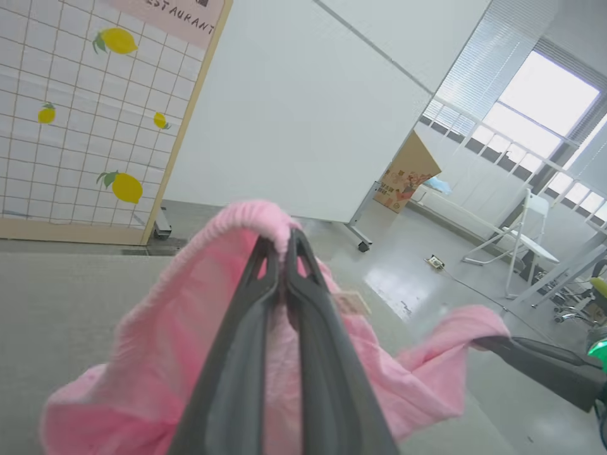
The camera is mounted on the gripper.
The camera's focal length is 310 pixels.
Operator: Give the depth of the point at (x=20, y=342) relative to the camera. I need it in millimeters. Leave out the unit.
Robot: 232
Operator: How far off is the point at (x=487, y=59) from whoever took this picture? I need it in millimeters. Leave out the unit.
Robot: 3342
Operator: How far from the camera would you say the point at (x=396, y=270) is? I need it in millimeters. Leave out the unit.
Robot: 1928
Operator: Checking: how far is the point at (x=396, y=270) from the point at (x=143, y=30)? I need it in millimeters. Leave out the unit.
Robot: 1744
Operator: depth of the point at (x=238, y=109)
I need it in millimeters. Leave out the unit.
Robot: 985
Operator: The point at (x=143, y=30) and the point at (x=437, y=363): which is further from the camera?
Robot: point at (x=143, y=30)
Operator: How far apart are the point at (x=20, y=342) and the point at (x=437, y=363) in real space, point to point? I need it in millimeters. Leave out the unit.
Robot: 333
Operator: What depth does the camera see the point at (x=461, y=220) at? I need it in millimeters. Leave out the unit.
Robot: 3764
